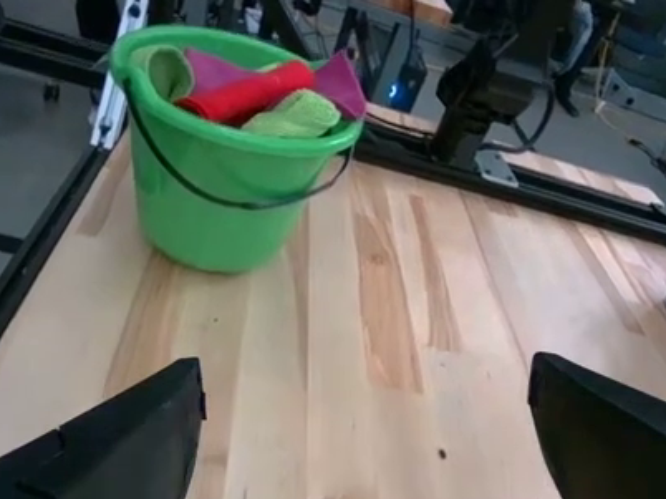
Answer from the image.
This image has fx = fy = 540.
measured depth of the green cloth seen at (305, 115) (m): 0.324
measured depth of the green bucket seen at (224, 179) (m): 0.324
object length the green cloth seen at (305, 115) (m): 0.049
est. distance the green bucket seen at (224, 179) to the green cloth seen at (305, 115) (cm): 6.2
